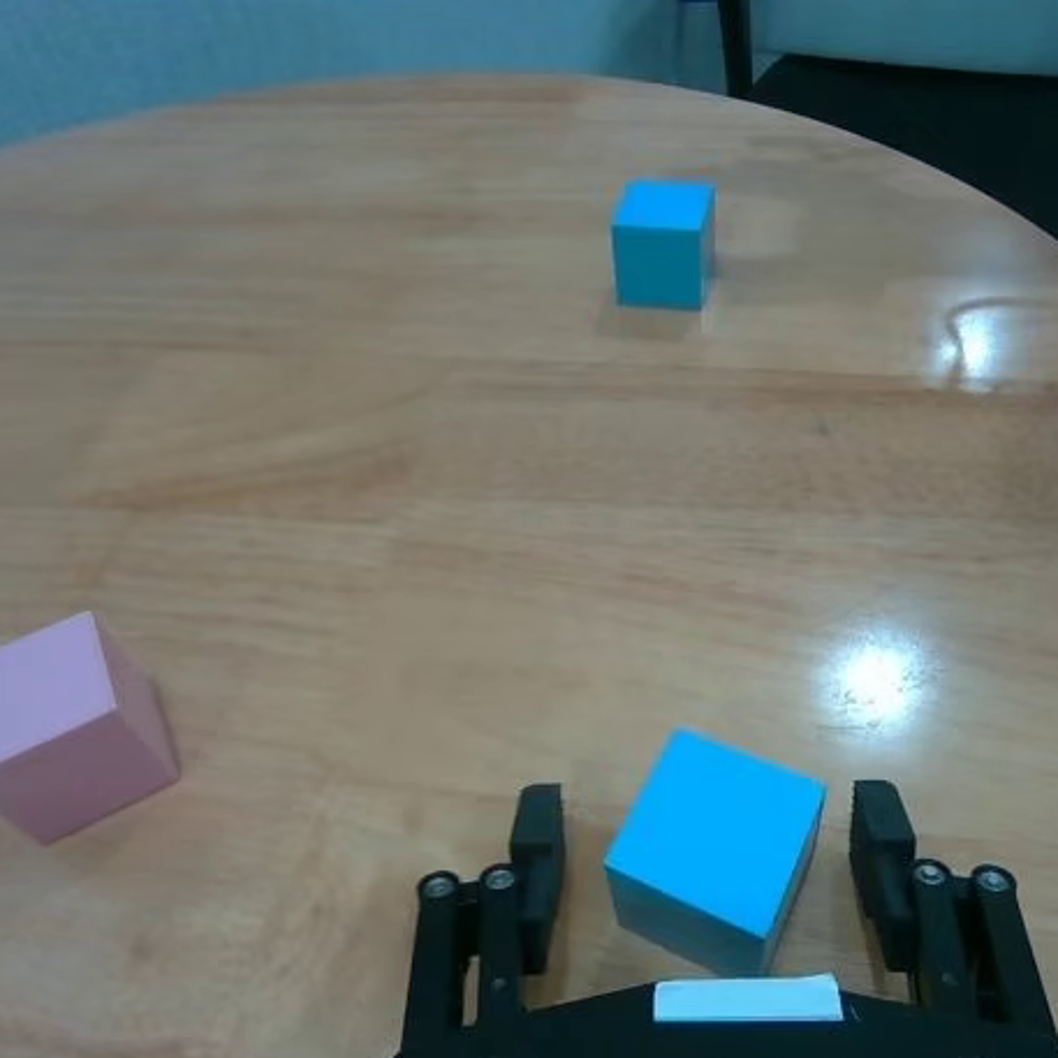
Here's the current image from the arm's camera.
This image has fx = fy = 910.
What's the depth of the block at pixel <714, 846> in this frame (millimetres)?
149 mm.
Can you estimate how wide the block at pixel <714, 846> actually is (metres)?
0.030 m.
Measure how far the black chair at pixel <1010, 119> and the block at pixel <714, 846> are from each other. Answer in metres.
1.161 m.
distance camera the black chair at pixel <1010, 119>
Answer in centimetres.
106.9 cm.
